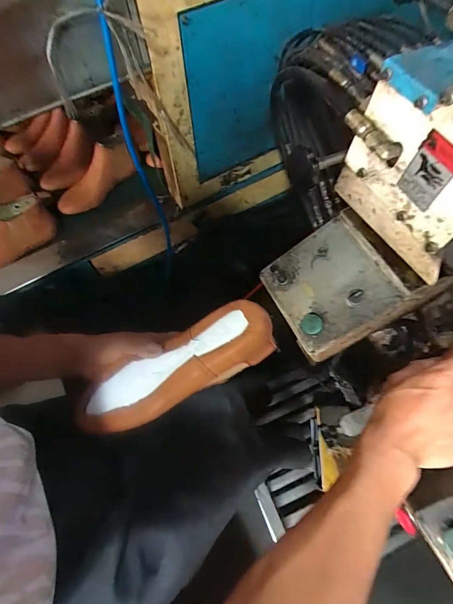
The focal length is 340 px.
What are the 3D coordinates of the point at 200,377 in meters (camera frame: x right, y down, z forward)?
(-0.033, 0.097, 0.429)

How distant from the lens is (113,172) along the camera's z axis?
89.9 centimetres

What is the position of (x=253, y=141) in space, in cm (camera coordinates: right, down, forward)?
(6.9, -41.1, 86.0)

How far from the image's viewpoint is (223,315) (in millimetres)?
455

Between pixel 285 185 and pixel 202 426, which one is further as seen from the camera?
pixel 285 185

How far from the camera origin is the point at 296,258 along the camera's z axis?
74.8 cm

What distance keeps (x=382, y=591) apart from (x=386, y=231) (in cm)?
108.6

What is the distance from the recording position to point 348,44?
0.48 metres

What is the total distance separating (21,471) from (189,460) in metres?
0.28

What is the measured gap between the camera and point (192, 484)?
554 millimetres

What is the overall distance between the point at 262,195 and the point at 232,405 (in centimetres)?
69.1

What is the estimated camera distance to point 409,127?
0.40 meters

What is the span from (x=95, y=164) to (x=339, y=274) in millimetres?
686

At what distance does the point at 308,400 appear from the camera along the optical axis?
1.14 meters

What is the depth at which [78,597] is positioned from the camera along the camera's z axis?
1.466 feet

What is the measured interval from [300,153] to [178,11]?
0.49 meters

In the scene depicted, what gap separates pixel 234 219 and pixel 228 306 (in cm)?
66.4

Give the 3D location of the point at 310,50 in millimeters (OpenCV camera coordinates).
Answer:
(139, -418, 558)

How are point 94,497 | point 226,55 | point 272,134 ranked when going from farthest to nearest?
point 272,134 > point 226,55 > point 94,497

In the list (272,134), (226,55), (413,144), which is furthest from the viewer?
(272,134)

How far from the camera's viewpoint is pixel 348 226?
69.8cm

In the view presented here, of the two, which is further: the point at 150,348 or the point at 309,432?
the point at 309,432

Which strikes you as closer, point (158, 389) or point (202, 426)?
point (158, 389)
